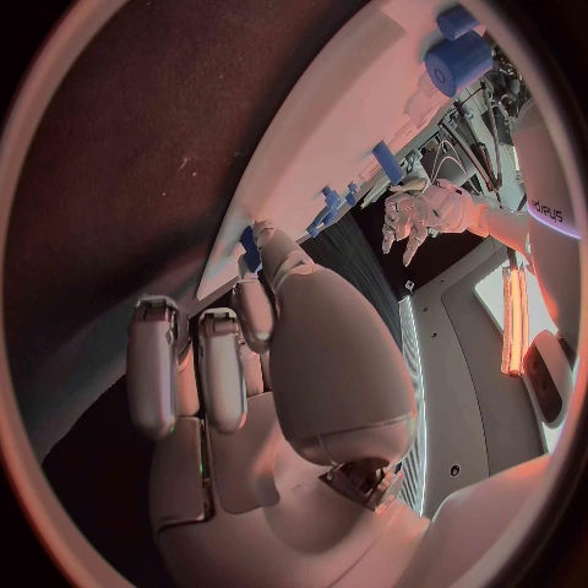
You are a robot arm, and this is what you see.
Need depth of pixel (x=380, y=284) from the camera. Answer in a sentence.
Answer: Seen from the camera, pixel (x=380, y=284) lies at a depth of 2149 mm.
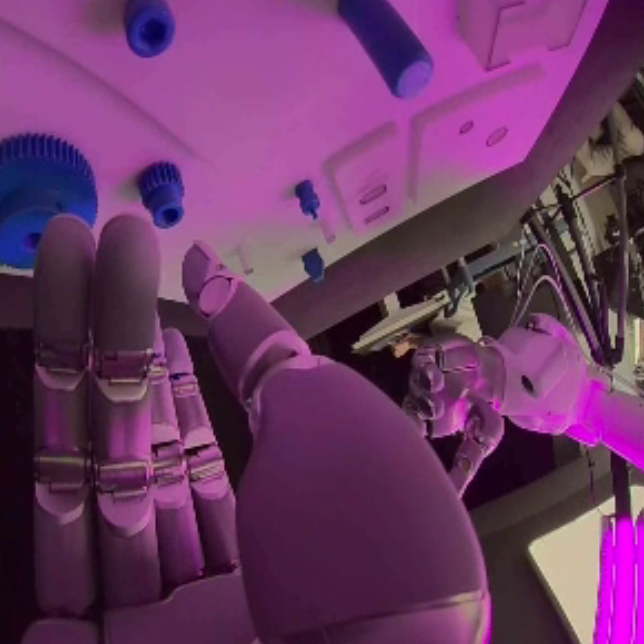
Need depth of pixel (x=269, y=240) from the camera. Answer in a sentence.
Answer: Seen from the camera, pixel (x=269, y=240) lies at a depth of 246 mm.
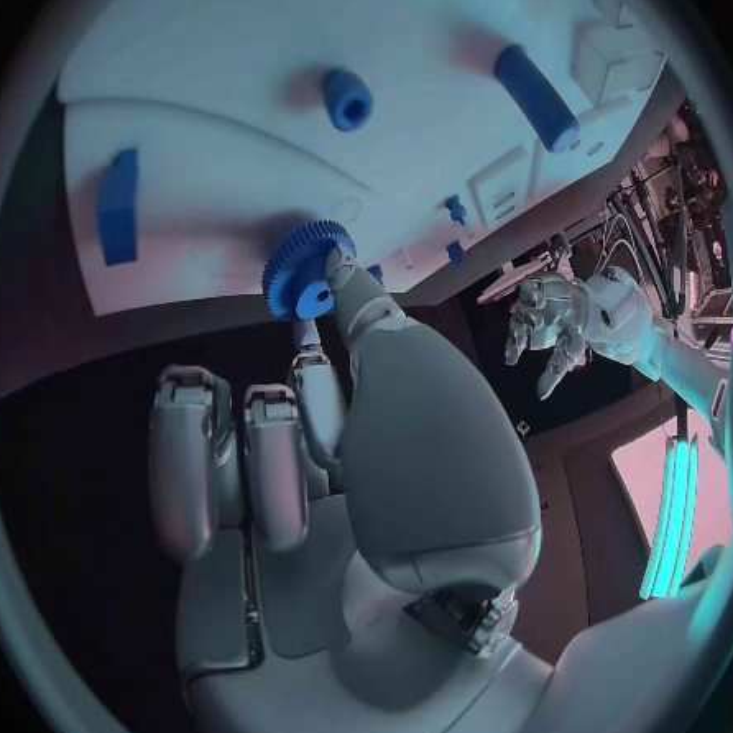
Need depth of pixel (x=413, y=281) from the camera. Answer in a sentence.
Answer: Seen from the camera, pixel (x=413, y=281) lies at a depth of 330 mm.
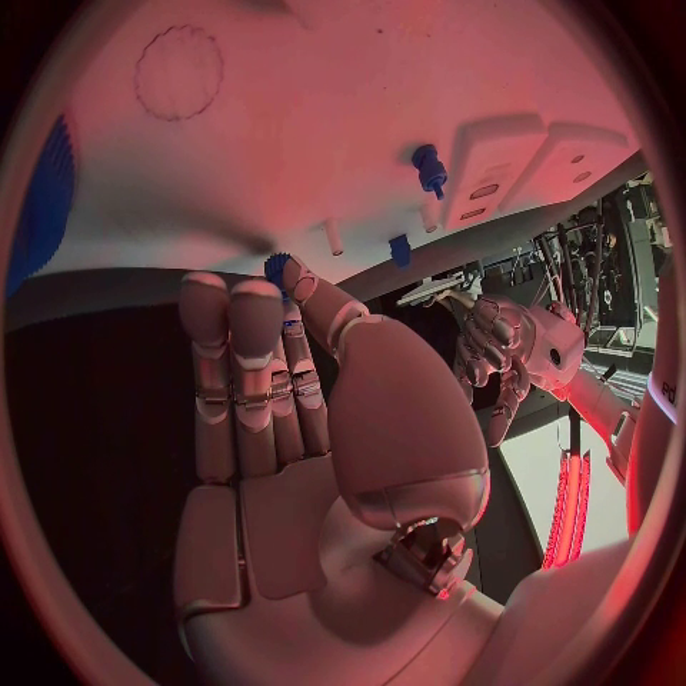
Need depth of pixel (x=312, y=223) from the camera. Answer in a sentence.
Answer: Seen from the camera, pixel (x=312, y=223) lies at a depth of 109 mm.
